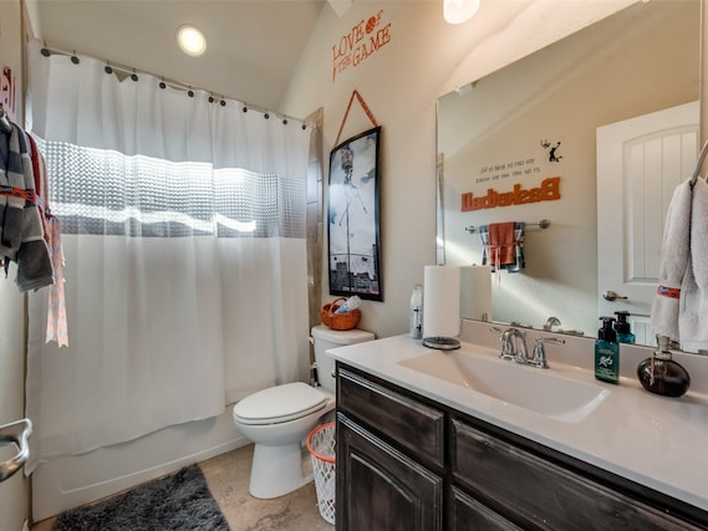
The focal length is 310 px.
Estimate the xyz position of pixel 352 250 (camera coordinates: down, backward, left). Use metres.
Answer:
(-0.09, -1.86, 0.01)

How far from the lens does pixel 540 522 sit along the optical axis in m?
0.63

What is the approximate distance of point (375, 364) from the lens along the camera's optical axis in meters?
1.01

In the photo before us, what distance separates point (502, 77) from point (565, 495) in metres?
1.29

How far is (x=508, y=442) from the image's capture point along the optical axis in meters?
0.68

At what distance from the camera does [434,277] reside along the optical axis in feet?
3.96

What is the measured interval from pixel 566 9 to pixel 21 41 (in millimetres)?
2067

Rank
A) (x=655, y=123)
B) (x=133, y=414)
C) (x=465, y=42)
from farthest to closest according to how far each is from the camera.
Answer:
(x=133, y=414)
(x=465, y=42)
(x=655, y=123)

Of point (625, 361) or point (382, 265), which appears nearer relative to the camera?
point (625, 361)

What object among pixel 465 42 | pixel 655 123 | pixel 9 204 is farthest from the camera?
pixel 465 42

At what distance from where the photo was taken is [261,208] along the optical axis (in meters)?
1.97

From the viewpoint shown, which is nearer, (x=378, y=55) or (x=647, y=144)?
(x=647, y=144)

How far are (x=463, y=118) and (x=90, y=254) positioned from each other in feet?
5.85

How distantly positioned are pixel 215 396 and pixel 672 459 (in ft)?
6.08

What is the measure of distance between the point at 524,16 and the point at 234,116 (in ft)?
4.94

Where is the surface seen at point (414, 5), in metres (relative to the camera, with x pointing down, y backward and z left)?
(-1.21, -1.48, -0.28)

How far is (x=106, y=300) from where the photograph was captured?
1474 millimetres

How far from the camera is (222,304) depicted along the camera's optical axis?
183 centimetres

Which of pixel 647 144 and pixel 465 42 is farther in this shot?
pixel 465 42

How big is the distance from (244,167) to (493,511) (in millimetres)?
1919

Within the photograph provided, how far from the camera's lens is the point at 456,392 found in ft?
2.69

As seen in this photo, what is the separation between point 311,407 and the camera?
1556 mm

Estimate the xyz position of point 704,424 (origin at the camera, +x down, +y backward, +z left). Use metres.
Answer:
(0.32, -0.67, -0.71)
